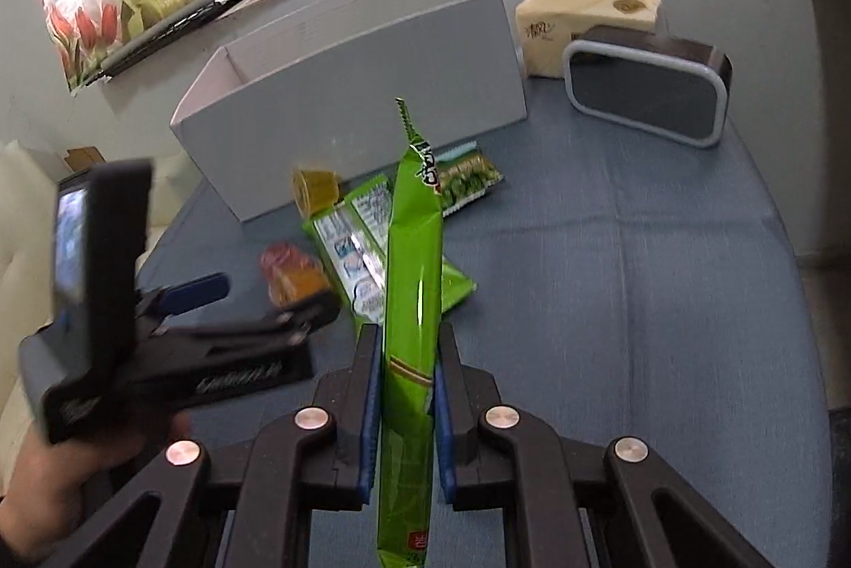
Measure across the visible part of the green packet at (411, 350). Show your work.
Actual span ≈ 1.3 cm
Endpoints: (383, 349), (435, 352)
Apparent span = √((435 − 383)² + (352 − 349)²) = 52 px
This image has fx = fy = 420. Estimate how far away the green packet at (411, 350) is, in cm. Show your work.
Depth = focal length × actual span ÷ apparent span = 420 × 1.3 ÷ 52 = 10.5 cm
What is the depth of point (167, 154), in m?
0.92
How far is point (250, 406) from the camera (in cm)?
24.2
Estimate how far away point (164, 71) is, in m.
0.73
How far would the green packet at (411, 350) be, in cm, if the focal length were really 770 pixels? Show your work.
Depth = focal length × actual span ÷ apparent span = 770 × 1.3 ÷ 52 = 19.2 cm
